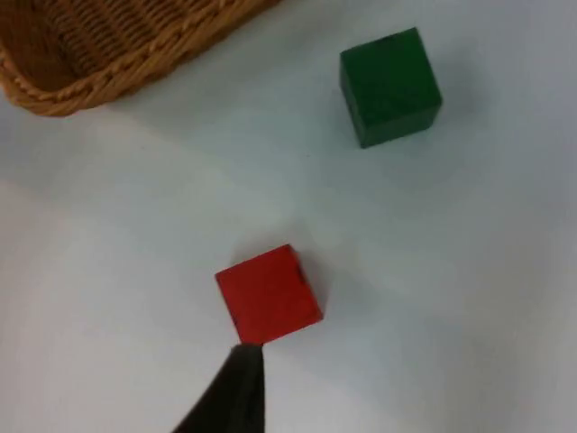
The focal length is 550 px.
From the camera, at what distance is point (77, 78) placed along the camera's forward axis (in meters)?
0.380

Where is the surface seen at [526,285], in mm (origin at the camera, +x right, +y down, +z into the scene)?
(151, 33, 349)

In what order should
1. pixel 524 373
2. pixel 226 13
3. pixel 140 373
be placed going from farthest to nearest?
1. pixel 140 373
2. pixel 524 373
3. pixel 226 13

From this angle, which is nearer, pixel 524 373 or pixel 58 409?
pixel 524 373

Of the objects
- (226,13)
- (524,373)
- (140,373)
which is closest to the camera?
(226,13)

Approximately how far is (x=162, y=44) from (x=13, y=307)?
0.205 meters

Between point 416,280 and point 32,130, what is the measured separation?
0.288m

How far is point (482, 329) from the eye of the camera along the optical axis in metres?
0.348

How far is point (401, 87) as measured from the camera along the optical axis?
32.2cm

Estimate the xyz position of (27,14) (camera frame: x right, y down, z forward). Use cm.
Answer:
(-17.8, -14.9, 37.8)

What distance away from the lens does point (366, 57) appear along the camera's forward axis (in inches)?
12.85

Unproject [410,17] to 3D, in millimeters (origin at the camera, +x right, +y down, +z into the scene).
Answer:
(84, -147, 379)

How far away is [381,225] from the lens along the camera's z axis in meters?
0.363

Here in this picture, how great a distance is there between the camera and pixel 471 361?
0.347 meters

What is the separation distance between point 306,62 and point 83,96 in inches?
5.89

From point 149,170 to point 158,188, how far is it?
0.015m

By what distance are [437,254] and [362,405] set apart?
0.353 feet

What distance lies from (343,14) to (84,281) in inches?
10.10

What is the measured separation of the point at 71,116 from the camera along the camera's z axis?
1.288 feet

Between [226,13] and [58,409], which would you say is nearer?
[226,13]

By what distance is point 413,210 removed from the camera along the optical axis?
362 millimetres

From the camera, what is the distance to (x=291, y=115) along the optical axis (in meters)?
0.378

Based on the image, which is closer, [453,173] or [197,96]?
[453,173]
